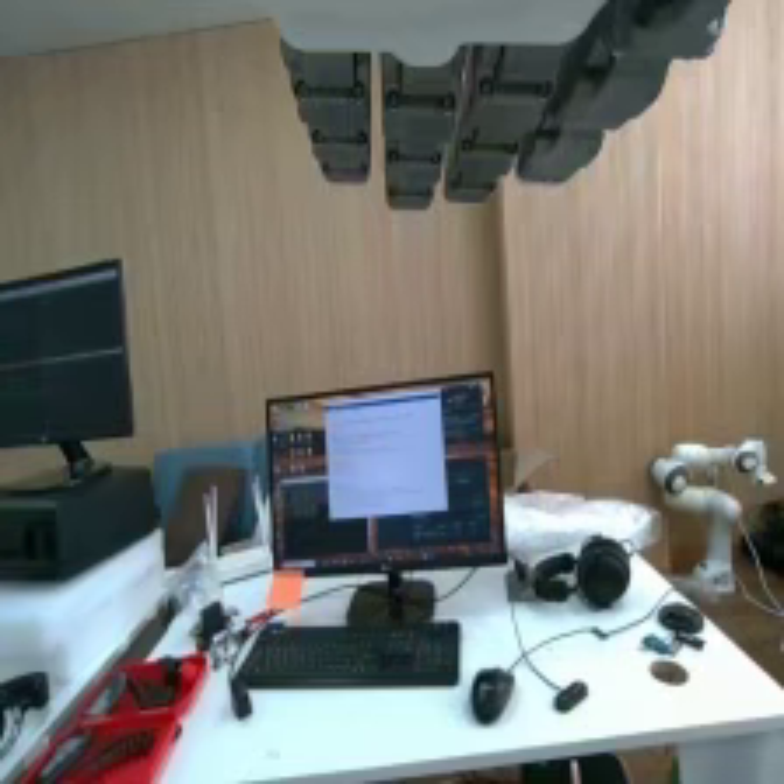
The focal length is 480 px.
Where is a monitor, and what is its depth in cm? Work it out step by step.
Pixel: (386, 474)
Opposite edges: (273, 504), (500, 486)
Size in the image = √((500 − 273)² + (504 − 486)²) = 228 px
Actual size ≈ 52.8 cm
Depth = focal length × actual size / size in the image = 480 × 52.8 / 228 = 111.2 cm
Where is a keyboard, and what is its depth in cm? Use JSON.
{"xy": [351, 656], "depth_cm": 94.8}
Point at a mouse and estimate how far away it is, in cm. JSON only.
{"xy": [491, 694], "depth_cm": 78.7}
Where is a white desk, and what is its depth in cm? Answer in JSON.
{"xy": [358, 715], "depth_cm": 82.3}
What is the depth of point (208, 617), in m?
1.100
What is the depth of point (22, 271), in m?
2.694
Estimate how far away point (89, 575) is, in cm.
108.3
